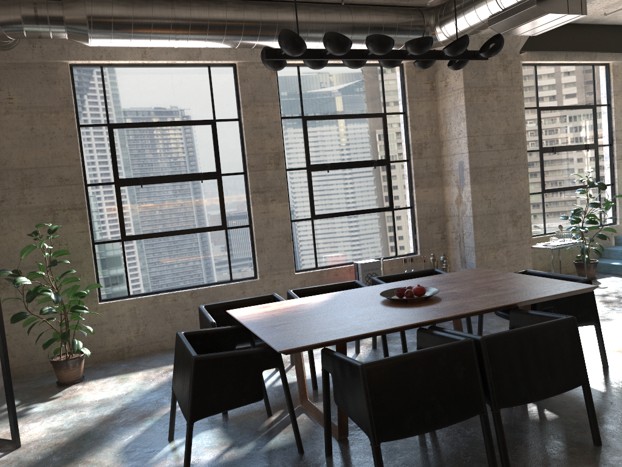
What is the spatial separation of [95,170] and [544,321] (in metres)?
4.62

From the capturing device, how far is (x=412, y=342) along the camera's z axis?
17.8ft

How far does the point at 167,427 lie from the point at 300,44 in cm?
283

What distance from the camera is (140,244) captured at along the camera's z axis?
596 centimetres

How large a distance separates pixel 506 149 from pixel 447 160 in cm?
75

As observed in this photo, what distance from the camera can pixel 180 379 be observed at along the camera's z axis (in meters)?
3.43

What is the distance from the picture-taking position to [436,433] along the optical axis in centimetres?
345

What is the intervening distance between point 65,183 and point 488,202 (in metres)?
4.99

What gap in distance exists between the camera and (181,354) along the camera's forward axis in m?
3.43

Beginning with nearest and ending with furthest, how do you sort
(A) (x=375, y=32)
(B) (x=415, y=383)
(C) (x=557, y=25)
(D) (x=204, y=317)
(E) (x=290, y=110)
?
(B) (x=415, y=383) → (D) (x=204, y=317) → (C) (x=557, y=25) → (A) (x=375, y=32) → (E) (x=290, y=110)

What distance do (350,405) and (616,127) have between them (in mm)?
7697

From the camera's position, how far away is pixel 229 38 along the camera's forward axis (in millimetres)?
5501

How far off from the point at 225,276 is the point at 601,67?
664 cm

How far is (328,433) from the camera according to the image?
325 centimetres

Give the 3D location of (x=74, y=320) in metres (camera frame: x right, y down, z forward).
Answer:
(-2.49, 0.92, 5.68)

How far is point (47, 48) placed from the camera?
5422 millimetres

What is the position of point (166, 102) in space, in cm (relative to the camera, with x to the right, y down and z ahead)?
(-161, -146, 600)

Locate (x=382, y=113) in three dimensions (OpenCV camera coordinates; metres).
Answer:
(0.93, -1.56, 6.99)

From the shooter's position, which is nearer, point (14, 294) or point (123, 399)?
point (123, 399)

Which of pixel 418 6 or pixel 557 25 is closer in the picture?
pixel 557 25

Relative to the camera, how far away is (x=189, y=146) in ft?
20.0

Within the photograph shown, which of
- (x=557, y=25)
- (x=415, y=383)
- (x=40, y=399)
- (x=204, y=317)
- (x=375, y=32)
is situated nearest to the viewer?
(x=415, y=383)

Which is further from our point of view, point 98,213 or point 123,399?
point 98,213
